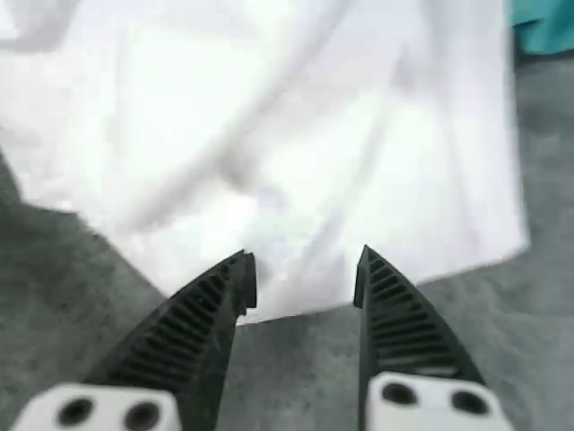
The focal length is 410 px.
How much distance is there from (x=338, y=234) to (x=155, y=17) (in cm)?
8.5

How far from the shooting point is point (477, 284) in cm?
14.5

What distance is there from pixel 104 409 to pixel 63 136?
0.277 ft

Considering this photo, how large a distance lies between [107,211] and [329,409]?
0.368 feet

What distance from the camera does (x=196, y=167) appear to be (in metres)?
0.128

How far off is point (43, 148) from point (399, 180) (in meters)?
0.111

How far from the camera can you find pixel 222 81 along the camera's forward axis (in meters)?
0.120

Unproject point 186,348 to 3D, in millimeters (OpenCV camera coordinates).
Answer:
(-22, 31, 92)

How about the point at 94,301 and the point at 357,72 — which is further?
the point at 94,301

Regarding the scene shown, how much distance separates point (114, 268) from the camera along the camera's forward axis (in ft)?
0.454

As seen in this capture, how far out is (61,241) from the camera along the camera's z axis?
13.4 cm

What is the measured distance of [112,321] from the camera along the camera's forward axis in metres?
0.144

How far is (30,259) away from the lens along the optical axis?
136 mm

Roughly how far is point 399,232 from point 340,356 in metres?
0.052

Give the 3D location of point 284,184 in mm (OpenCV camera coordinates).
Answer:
(1, -8, 131)

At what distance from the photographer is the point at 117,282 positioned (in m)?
0.140

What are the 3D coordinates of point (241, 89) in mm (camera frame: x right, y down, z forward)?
(-12, -36, 120)

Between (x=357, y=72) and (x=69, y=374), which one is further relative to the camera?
(x=69, y=374)

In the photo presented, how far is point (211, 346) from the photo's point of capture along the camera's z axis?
0.097 metres

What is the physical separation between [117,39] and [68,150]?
0.036m
